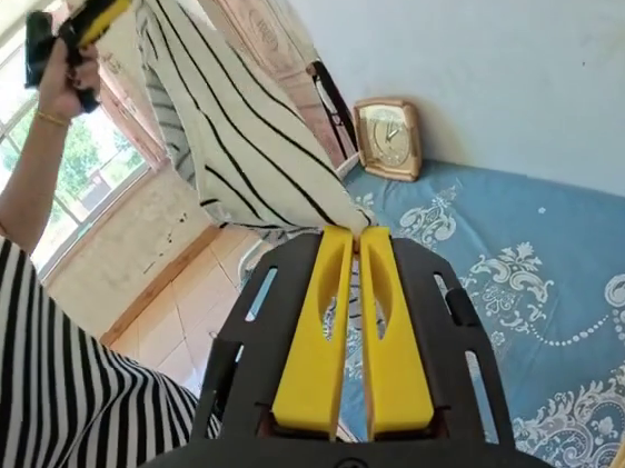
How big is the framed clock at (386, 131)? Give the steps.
Actual size ≈ 36.1 cm
Opposite edges: (383, 98), (392, 180)
Apparent size = √((392 - 383)² + (180 - 98)²) = 82 px
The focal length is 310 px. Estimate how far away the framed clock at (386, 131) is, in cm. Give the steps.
Distance = focal length × actual size / apparent size = 310 × 36.1 / 82 = 136.5 cm
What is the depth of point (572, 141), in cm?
73.7
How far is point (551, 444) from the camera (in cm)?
44.1
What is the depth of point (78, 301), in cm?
264.1
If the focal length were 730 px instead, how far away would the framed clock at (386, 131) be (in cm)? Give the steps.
Distance = focal length × actual size / apparent size = 730 × 36.1 / 82 = 321.4 cm
